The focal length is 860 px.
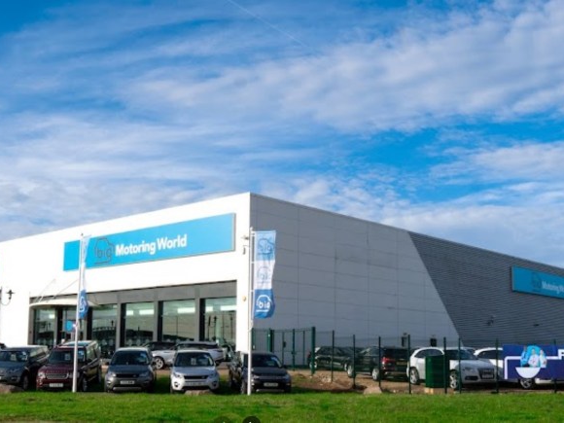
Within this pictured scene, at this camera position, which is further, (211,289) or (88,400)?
(211,289)

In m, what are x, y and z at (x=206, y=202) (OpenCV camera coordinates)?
(-4.48, -0.52, 51.20)

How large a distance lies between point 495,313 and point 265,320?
26.5 meters

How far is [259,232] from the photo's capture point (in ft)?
101

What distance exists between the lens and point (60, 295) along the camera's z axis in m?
61.3

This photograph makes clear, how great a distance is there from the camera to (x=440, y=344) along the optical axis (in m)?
59.8

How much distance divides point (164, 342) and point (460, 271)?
27.6 m

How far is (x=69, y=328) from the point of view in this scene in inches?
2361

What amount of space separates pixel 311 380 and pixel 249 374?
681 centimetres

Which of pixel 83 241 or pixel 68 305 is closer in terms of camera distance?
pixel 83 241

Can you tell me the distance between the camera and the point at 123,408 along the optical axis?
20.2 metres

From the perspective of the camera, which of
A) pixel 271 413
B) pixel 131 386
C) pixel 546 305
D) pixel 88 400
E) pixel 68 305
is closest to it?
pixel 271 413

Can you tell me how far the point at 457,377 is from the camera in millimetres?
31089

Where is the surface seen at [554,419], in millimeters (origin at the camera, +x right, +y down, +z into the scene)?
(6038, 4612, 19326)

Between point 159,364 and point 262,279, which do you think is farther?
point 159,364

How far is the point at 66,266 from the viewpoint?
6080cm

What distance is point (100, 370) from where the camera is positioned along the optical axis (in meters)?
32.5

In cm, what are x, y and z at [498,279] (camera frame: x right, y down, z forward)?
(1718, 542, 6920)

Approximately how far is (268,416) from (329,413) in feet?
4.99

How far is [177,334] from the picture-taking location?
175 feet

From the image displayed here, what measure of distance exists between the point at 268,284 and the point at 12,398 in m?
9.94

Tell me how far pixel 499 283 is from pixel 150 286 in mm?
29564

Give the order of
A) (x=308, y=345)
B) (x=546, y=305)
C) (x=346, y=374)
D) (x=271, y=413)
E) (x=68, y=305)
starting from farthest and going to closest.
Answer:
(x=546, y=305), (x=68, y=305), (x=308, y=345), (x=346, y=374), (x=271, y=413)
